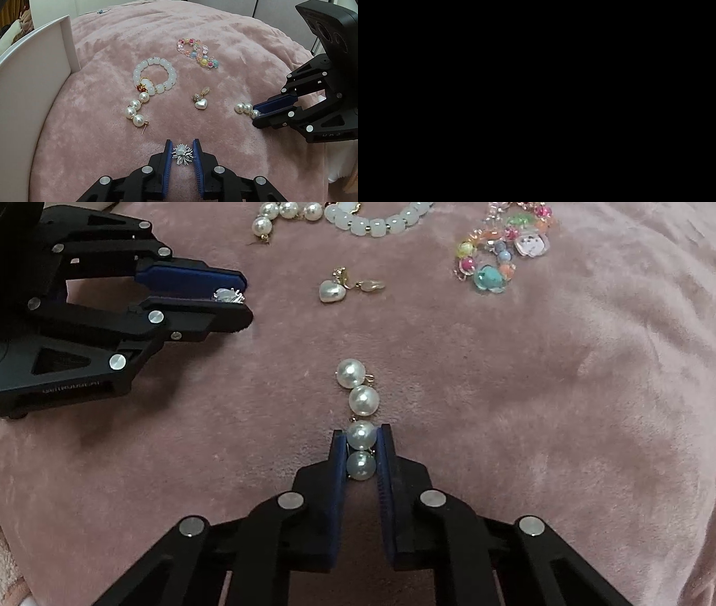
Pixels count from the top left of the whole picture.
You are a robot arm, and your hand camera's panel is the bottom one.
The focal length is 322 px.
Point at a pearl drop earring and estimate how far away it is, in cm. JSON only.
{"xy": [360, 406], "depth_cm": 11.9}
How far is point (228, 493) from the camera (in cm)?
11.5
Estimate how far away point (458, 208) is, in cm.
16.4
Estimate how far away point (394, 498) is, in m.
0.08
